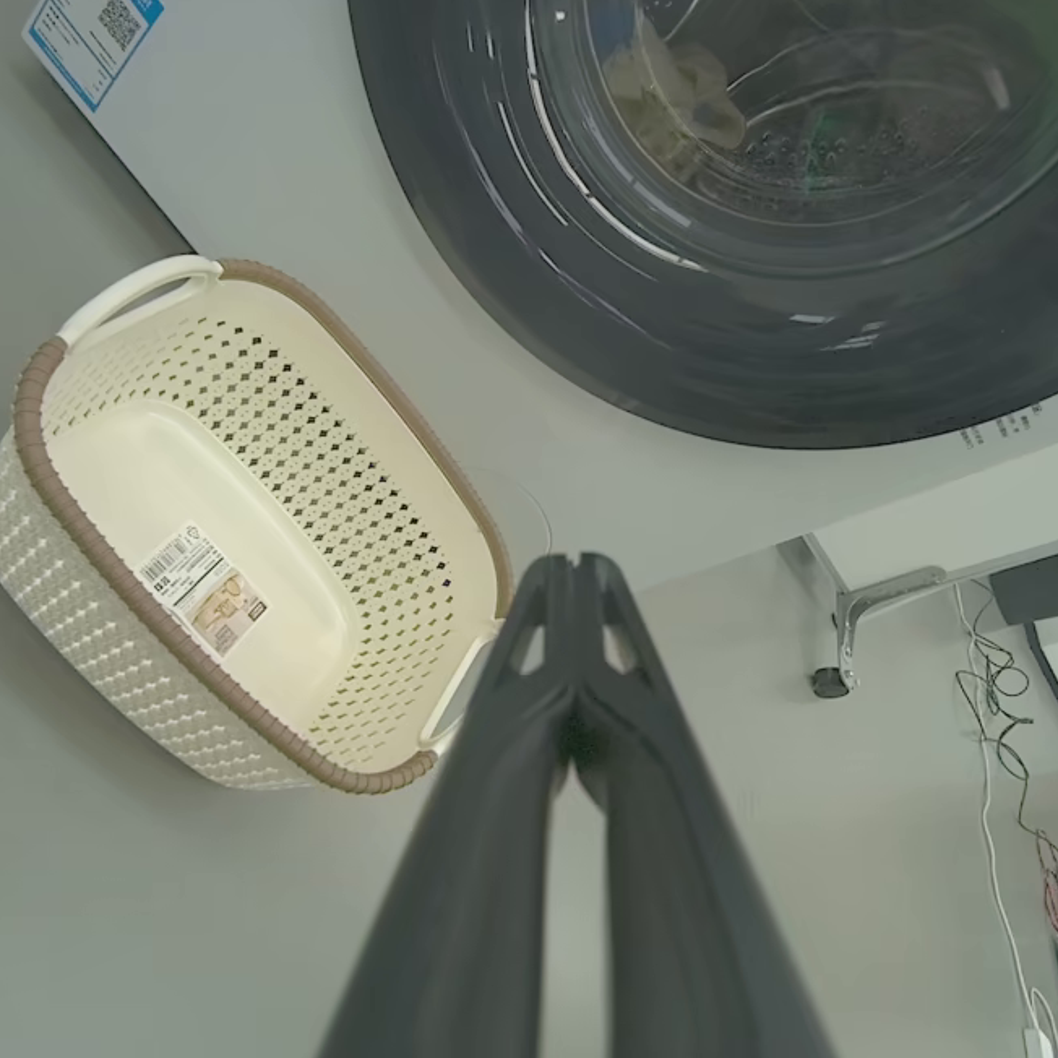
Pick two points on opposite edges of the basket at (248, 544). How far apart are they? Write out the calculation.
Actual span ~ 23.8 cm
Endpoints: (98, 687), (401, 400)
Span in pixels = sqrt((401 - 98)**2 + (687 - 400)**2) = 417 px
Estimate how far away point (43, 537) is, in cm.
34.5
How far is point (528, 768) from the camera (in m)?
0.073
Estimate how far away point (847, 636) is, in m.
1.305
